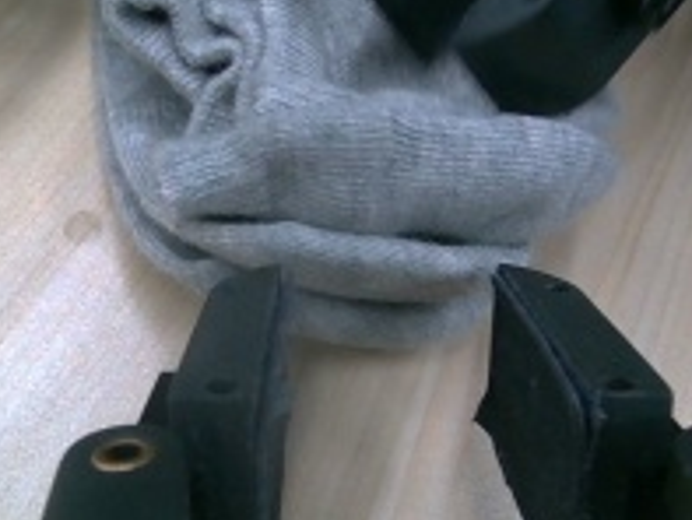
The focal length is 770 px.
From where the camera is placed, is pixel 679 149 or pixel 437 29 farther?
pixel 679 149

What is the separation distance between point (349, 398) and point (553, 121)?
5.3 cm

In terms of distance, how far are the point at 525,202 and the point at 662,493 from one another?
50 millimetres

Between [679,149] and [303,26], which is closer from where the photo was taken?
[303,26]

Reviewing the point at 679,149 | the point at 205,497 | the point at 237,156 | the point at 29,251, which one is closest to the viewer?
the point at 205,497

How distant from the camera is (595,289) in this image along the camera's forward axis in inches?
5.77

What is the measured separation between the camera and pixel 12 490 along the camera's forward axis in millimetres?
104

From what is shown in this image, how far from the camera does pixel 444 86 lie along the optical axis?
11.2 cm

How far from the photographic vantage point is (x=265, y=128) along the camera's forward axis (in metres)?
0.099

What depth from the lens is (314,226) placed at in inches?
3.97

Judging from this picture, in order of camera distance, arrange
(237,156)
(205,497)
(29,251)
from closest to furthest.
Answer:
(205,497) → (237,156) → (29,251)

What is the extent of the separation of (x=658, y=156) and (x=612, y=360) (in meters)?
0.112

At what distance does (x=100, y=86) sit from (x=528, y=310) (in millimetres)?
74

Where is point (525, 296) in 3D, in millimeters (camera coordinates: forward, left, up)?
(88, -20, -4)

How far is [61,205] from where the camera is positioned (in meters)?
0.127

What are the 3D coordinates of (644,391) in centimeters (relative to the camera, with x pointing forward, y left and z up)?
(6.5, -2.5, -1.1)

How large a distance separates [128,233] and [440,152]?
0.183 ft

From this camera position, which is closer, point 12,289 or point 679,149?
point 12,289

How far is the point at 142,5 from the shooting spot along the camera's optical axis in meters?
0.106

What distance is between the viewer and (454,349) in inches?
5.21

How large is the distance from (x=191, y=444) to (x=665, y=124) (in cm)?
14.6

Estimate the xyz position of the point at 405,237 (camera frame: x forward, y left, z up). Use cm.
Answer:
(10.7, -0.8, 0.3)

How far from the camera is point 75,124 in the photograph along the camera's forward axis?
5.33 inches
